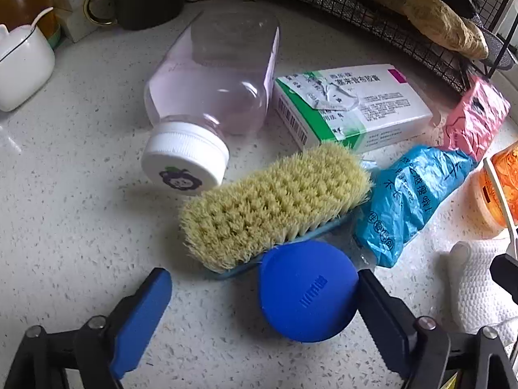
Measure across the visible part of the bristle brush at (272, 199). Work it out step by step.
True size ≈ 3.3 cm
Edge pixels: (260, 170), (291, 241)
Size in the image = √((291 − 260)² + (241 − 170)²) = 77 px
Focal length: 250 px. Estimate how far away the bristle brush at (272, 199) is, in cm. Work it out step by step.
Distance from the camera = focal length × true size / size in the image = 250 × 3.3 / 77 = 10.7 cm
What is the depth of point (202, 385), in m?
0.092
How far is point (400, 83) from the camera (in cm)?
15.0
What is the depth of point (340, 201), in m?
0.106
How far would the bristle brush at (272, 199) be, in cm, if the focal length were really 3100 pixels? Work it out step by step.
Distance from the camera = focal length × true size / size in the image = 3100 × 3.3 / 77 = 132.9 cm
